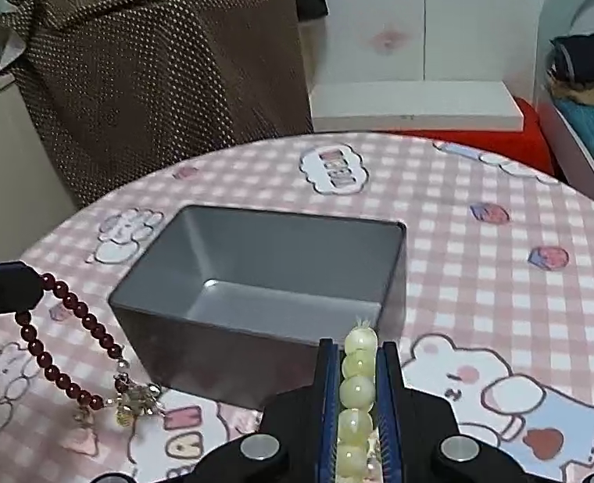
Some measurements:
At what distance from the camera does point (388, 39) appear?
(A) 286.5cm
(B) 201.9cm
(C) 142.3cm
(D) 100.3cm
C
Work out how far point (3, 252) is from the camera's viewpoint.
(A) 88.2cm
(B) 62.3cm
(C) 124.8cm
A
How far do you reckon point (569, 33) is from point (3, 252)?
(A) 484.3cm
(B) 164.3cm
(C) 831.5cm
(D) 282.1cm
B
Let me know the depth of point (250, 12).
(A) 28.4cm
(B) 15.8cm
(C) 91.4cm
(D) 50.9cm
C
Quick one: depth of point (569, 33)?
(A) 80.4cm
(B) 188.4cm
(C) 123.1cm
C
Is point (520, 212) farther from the camera than point (5, 359)?
(A) No
(B) Yes
B
